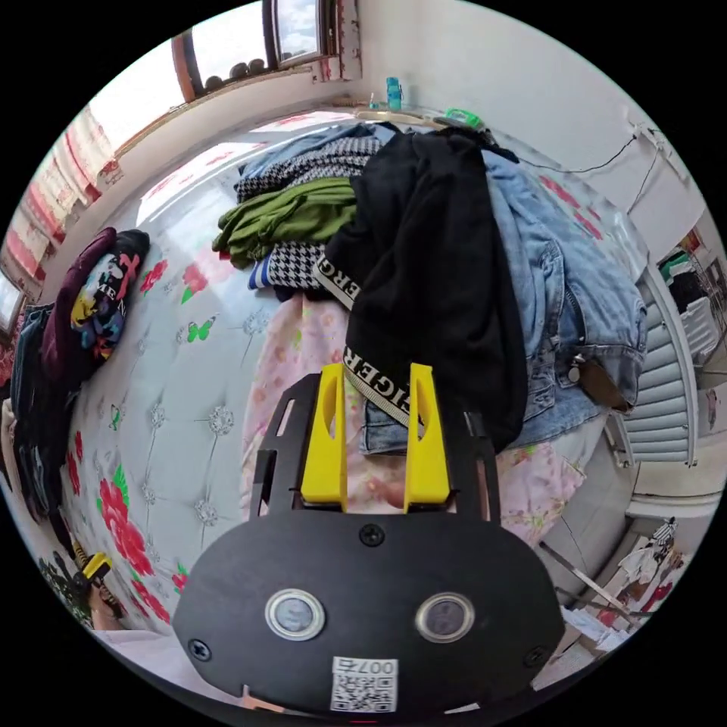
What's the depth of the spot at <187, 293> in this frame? 24.8 centimetres.
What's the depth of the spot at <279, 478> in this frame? 6.4 centimetres.
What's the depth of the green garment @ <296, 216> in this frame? 21.2 centimetres.
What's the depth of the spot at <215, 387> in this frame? 20.6 centimetres.
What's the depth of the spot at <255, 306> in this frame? 23.4 centimetres.
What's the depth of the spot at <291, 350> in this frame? 20.5 centimetres.
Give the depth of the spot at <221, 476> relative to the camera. 18.0 centimetres.
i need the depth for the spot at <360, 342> 17.8 centimetres.
